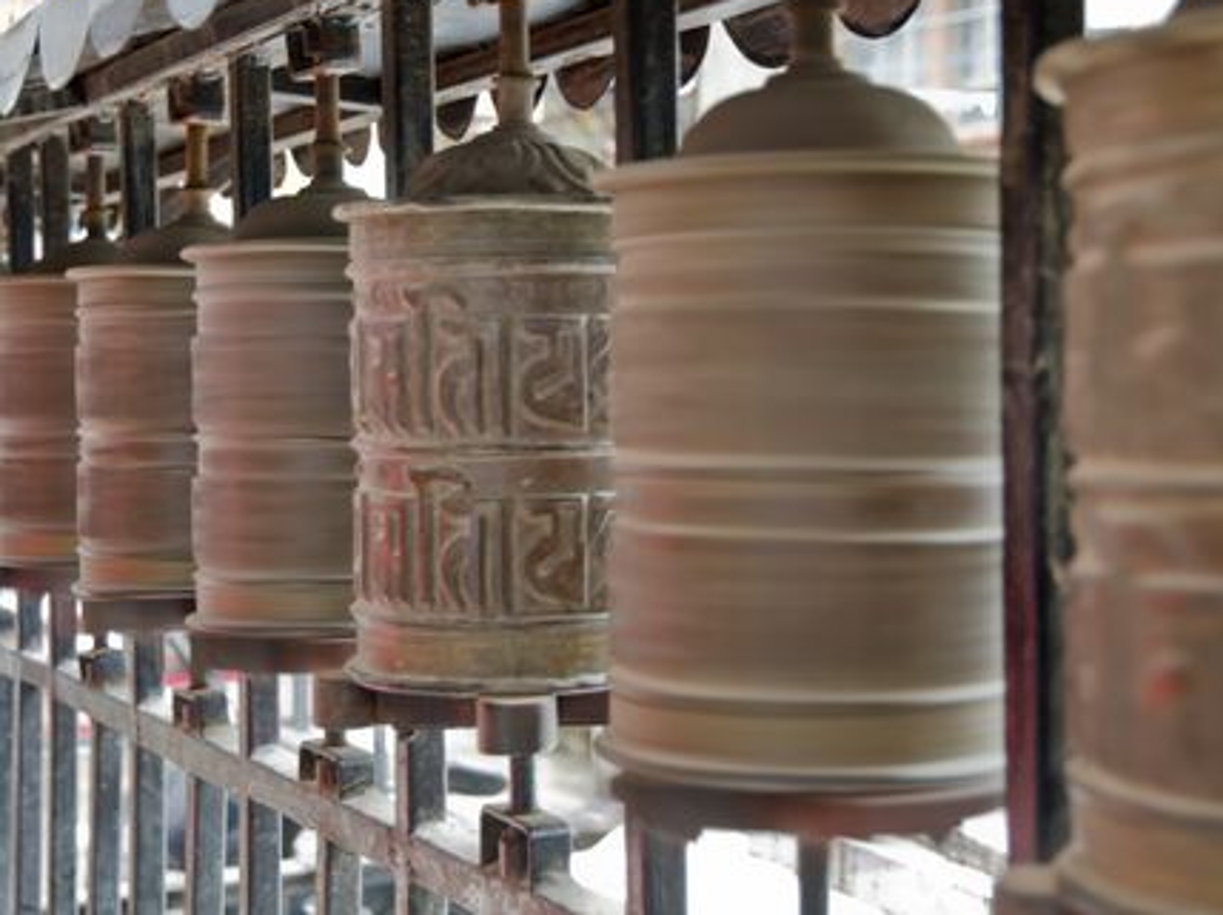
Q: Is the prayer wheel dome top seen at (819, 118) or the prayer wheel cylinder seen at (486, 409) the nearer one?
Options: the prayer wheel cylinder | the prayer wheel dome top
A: the prayer wheel dome top
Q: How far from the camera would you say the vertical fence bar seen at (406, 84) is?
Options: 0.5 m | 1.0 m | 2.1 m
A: 2.1 m
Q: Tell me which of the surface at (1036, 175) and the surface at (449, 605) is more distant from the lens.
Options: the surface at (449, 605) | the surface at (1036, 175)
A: the surface at (449, 605)
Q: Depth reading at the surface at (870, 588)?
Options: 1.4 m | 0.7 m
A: 1.4 m
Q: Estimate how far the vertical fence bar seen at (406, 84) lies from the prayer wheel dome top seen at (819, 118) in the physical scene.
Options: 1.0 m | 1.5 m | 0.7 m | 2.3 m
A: 0.7 m
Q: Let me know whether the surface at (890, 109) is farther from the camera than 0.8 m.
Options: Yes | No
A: Yes
